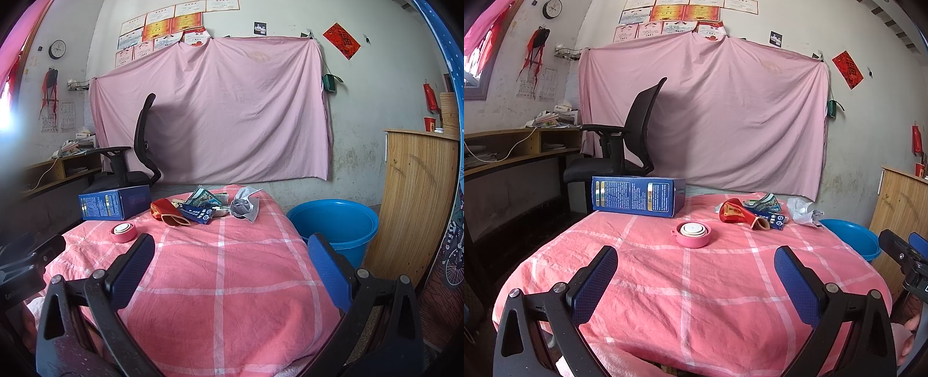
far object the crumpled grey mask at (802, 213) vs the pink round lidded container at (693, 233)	crumpled grey mask
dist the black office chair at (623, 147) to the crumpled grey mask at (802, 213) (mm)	703
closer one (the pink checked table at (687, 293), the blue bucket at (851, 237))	pink checked table
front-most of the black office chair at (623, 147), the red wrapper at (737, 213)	red wrapper
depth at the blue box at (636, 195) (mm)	352
